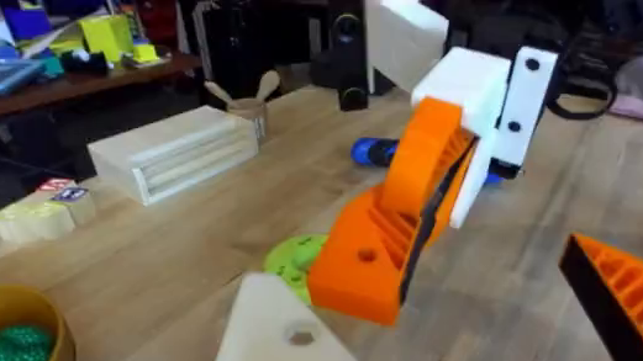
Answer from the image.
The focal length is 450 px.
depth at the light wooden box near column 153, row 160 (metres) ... 0.560
